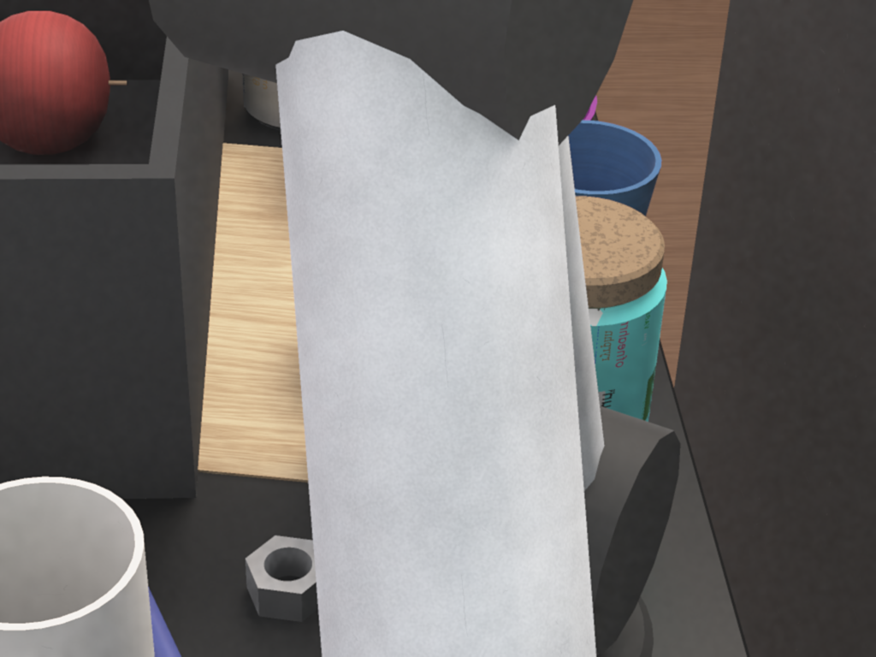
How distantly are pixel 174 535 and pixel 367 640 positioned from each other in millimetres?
390

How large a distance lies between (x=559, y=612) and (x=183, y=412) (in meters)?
0.391

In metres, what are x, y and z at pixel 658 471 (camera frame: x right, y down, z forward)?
(0.080, 0.052, 0.631)

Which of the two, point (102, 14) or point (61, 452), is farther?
point (102, 14)

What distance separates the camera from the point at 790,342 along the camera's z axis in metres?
1.273

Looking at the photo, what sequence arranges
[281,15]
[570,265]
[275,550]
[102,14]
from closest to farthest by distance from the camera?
[281,15]
[570,265]
[275,550]
[102,14]

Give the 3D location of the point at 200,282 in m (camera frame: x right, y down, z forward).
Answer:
(-0.114, -0.022, 0.834)

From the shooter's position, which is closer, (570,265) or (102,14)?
(570,265)

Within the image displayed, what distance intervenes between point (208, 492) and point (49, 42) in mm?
314

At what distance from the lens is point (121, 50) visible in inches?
42.67

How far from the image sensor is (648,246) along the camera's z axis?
71.0 cm

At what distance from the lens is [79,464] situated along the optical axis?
0.775 m

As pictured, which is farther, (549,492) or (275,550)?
(275,550)

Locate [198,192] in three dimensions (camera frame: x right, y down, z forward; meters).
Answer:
(-0.114, -0.064, 0.823)

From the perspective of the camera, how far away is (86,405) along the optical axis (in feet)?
2.478

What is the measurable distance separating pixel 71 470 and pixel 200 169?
0.162m

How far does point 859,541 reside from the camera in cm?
111.9

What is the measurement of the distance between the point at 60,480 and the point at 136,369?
108mm

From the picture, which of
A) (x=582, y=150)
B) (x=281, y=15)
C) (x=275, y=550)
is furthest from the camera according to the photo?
(x=582, y=150)

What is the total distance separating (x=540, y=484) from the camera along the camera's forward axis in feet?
1.291

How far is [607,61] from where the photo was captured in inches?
17.09

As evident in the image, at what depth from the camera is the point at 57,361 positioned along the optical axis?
74.0 cm

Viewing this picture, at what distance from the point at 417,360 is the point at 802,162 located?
35.32 inches
